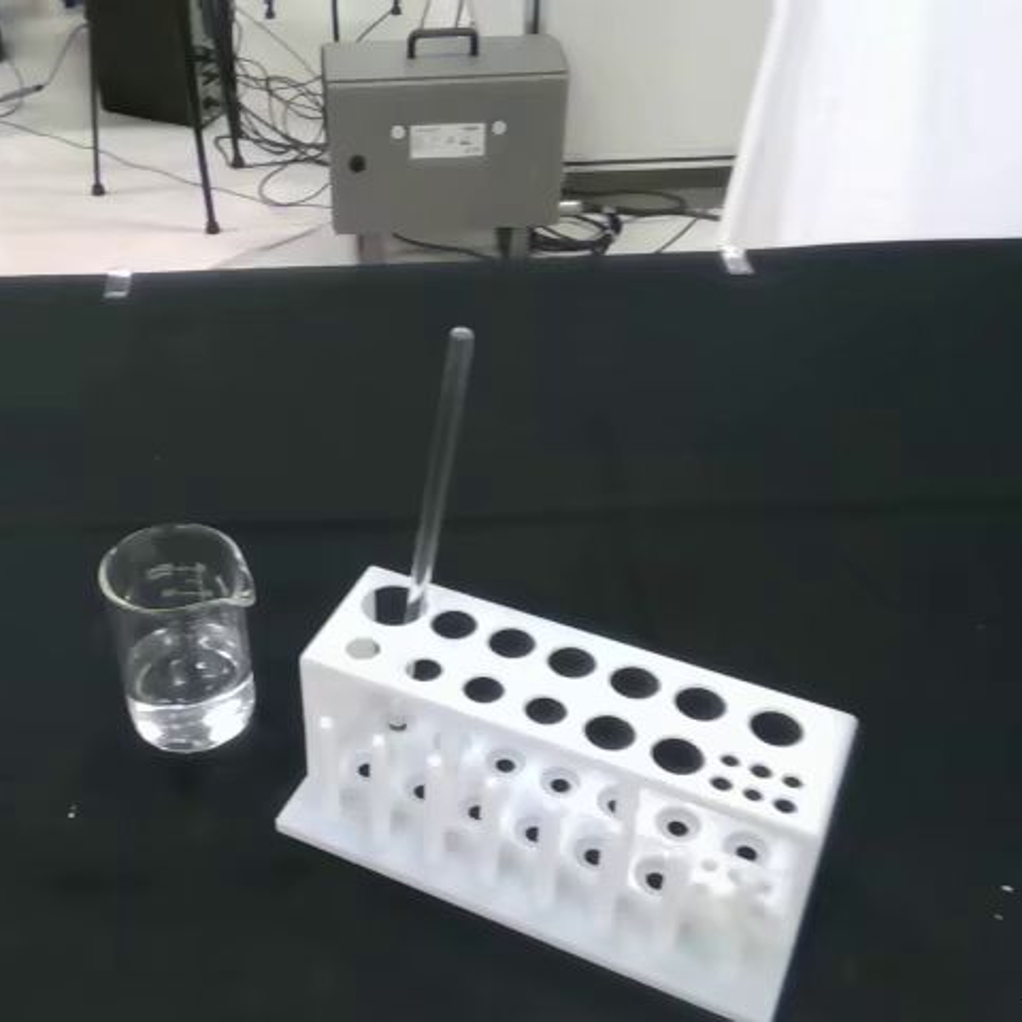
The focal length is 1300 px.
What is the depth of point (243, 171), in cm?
301.5
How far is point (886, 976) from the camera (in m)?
0.550
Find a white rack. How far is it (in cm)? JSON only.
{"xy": [571, 799], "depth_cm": 56.1}
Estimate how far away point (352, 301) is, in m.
1.026
